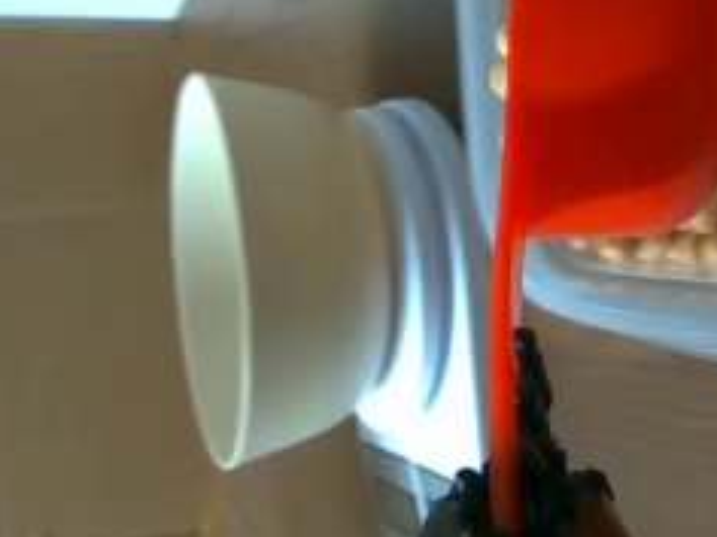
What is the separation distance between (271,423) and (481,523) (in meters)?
0.303

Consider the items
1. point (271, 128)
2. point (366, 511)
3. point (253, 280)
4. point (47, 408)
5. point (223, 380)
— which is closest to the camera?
point (253, 280)

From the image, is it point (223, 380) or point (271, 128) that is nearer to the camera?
point (271, 128)

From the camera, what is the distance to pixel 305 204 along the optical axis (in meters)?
0.372

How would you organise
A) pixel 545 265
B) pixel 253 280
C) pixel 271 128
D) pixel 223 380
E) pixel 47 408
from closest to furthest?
pixel 545 265 < pixel 253 280 < pixel 271 128 < pixel 223 380 < pixel 47 408

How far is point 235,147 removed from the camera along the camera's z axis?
36.8 cm

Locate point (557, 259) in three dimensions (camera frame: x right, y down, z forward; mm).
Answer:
(44, -2, 211)

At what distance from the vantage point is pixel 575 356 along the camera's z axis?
0.341 meters

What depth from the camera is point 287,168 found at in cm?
37.5

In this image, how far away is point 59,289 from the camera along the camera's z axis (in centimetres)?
116.0

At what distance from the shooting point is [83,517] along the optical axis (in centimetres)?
117.1

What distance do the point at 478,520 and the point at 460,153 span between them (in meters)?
0.316

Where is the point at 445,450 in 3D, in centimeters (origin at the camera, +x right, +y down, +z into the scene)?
(3.7, 7.4, 40.8)

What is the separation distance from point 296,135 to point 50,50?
857mm

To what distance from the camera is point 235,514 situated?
103.2cm

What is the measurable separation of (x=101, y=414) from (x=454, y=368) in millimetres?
861

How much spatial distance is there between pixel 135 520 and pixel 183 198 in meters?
0.777

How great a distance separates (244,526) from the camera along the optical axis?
3.280 ft

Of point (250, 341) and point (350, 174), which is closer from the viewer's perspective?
point (250, 341)

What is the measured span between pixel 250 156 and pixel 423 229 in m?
0.070

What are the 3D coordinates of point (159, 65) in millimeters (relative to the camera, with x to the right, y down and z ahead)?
(-229, -239, 1185)

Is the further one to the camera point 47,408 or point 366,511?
point 47,408

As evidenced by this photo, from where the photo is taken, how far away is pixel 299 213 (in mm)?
369
